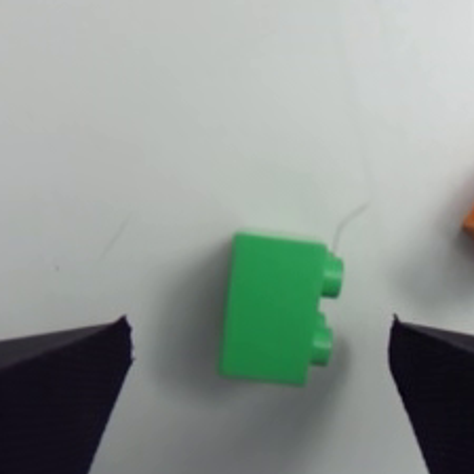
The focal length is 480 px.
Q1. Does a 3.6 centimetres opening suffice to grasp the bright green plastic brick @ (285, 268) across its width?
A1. yes

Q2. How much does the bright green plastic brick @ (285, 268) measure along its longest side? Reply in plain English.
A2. 3.1 centimetres, roughly.

